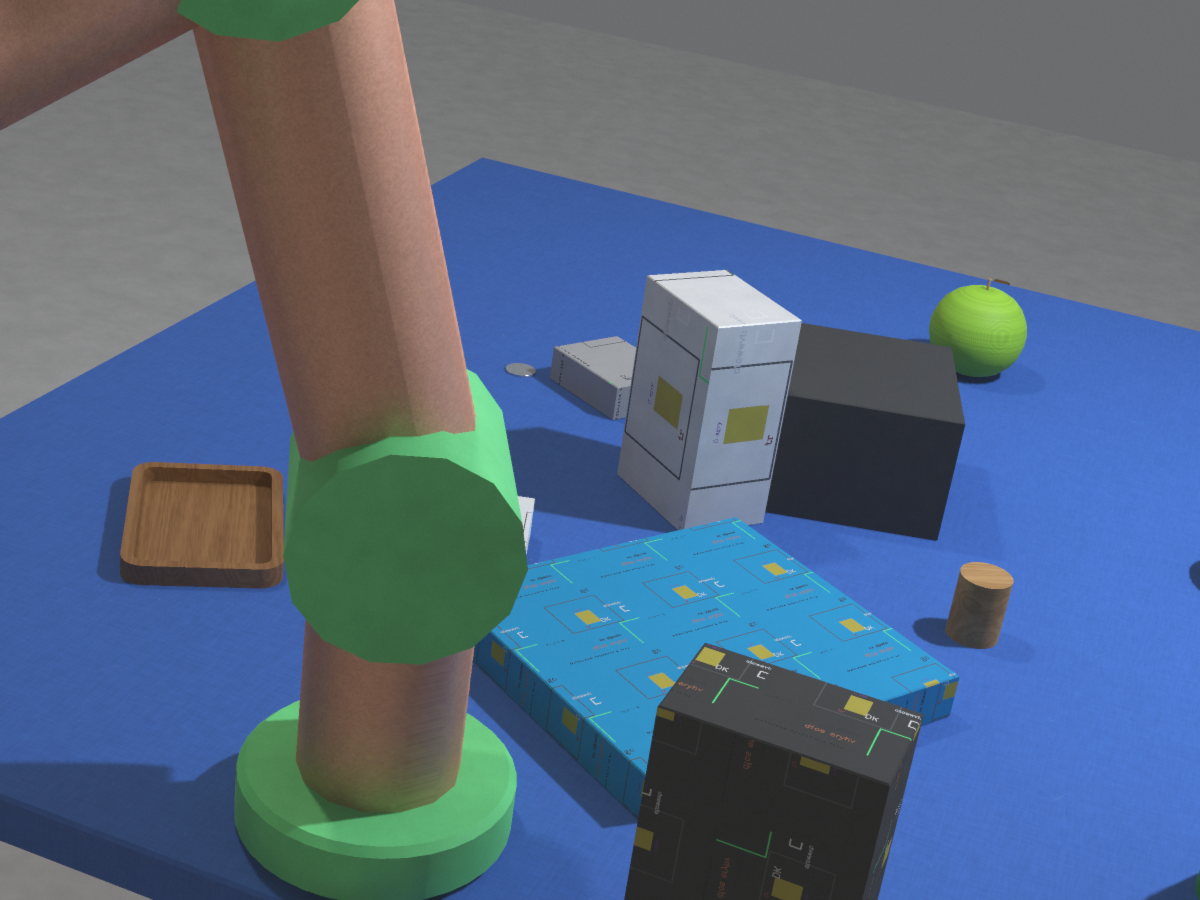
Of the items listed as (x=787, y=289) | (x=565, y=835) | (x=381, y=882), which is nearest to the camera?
(x=381, y=882)

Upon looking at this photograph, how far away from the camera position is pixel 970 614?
1.150 meters

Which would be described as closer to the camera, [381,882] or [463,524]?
[463,524]

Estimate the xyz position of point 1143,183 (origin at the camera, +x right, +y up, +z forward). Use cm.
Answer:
(151.7, 74.4, 500.9)

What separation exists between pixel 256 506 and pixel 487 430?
0.409m

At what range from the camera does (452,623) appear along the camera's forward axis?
2.656 feet

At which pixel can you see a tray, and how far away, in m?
(203, 526), 1.165 m

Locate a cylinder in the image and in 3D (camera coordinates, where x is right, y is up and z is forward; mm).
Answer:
(979, 605), at (242, -99, 1146)

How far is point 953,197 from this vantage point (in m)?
4.638

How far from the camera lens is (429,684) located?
2.783 ft

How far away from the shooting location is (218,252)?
3.600m

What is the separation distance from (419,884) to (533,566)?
0.970 feet

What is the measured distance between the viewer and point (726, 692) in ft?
2.542

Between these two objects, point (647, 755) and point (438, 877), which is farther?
point (647, 755)

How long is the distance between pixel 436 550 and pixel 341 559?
0.042 m

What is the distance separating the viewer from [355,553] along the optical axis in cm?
78.7

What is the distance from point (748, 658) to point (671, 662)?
0.791 feet

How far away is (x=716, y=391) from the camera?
3.944ft

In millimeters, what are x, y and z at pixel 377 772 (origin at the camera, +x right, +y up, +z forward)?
(-107, -155, 862)
